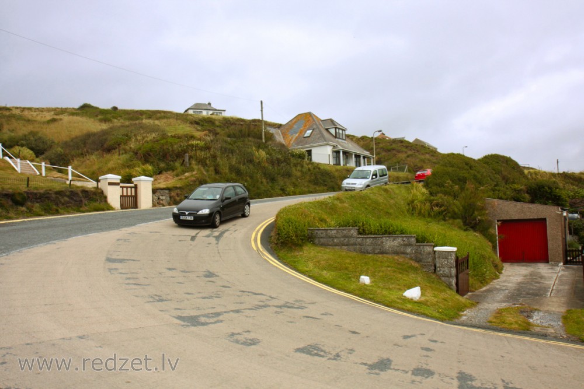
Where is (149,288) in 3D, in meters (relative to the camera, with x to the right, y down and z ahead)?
(-2.68, 1.78, 7.63)

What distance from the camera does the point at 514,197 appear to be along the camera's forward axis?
28.5 m

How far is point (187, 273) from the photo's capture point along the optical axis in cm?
934

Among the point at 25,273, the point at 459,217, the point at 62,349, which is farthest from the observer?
the point at 459,217

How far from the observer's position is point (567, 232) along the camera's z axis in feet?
82.2

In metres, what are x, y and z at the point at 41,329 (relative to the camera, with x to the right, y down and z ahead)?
(-3.18, 1.72, 5.16)

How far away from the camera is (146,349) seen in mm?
4770

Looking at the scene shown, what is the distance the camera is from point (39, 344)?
470 centimetres

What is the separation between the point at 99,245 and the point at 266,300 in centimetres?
595

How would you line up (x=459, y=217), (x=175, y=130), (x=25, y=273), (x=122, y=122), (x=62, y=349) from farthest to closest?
(x=122, y=122) > (x=175, y=130) > (x=459, y=217) > (x=25, y=273) > (x=62, y=349)

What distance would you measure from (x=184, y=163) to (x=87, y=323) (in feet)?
84.2

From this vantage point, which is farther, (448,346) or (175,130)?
(175,130)

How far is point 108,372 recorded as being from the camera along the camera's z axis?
4199mm

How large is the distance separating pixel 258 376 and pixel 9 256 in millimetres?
7845

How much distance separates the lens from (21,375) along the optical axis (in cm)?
399

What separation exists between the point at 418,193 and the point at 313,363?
18.9 m

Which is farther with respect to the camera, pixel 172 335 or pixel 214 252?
pixel 214 252

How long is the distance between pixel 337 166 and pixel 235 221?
103 feet

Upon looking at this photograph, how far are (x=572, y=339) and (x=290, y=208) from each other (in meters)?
9.89

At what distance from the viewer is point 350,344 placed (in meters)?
5.80

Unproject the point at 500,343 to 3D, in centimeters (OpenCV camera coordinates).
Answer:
(351, 251, 684)

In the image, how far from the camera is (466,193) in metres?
21.8
